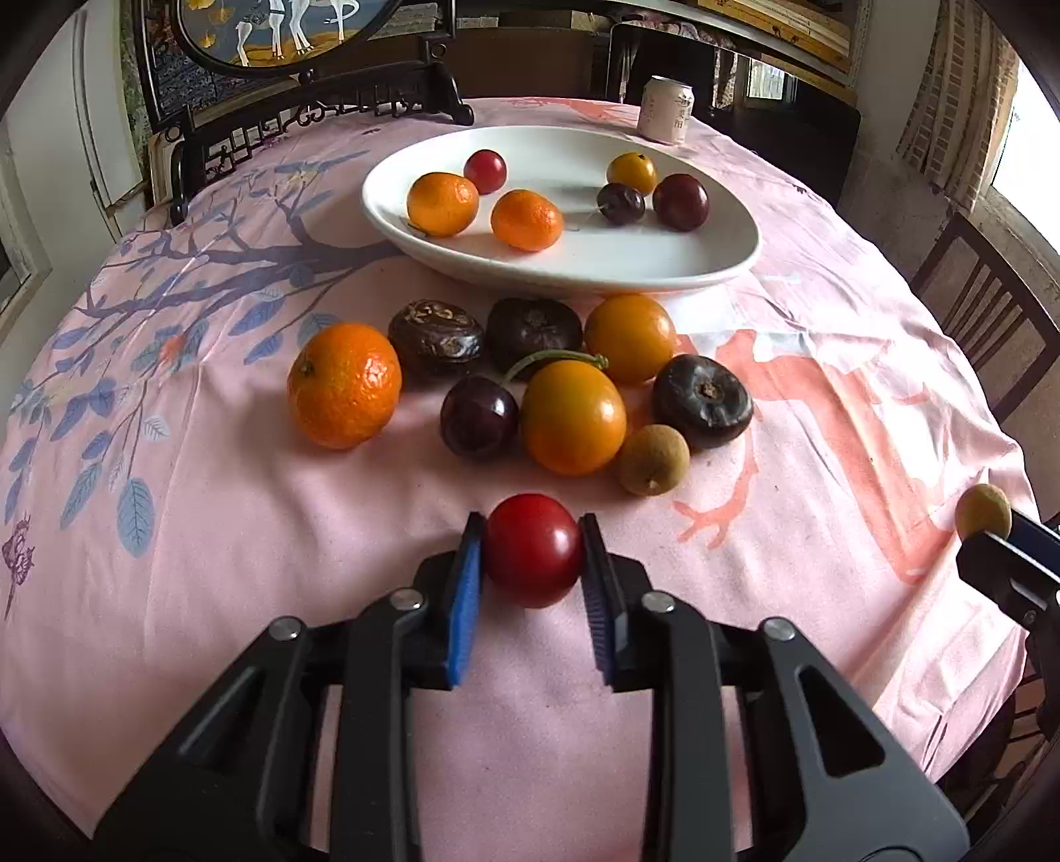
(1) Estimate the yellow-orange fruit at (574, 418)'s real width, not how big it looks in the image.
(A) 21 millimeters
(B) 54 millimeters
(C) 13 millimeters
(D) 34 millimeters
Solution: (D) 34 millimeters
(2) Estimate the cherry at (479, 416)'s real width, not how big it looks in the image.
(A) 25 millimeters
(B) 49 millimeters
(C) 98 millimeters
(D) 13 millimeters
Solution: (A) 25 millimeters
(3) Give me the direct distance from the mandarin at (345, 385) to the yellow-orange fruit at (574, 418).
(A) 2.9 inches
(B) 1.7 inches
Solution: (A) 2.9 inches
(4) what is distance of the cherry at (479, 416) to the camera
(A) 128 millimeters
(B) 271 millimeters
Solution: (A) 128 millimeters
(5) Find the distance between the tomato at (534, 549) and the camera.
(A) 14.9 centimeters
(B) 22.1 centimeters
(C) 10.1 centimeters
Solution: (C) 10.1 centimeters
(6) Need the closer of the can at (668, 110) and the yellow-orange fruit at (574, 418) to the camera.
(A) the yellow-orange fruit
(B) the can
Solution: (A) the yellow-orange fruit
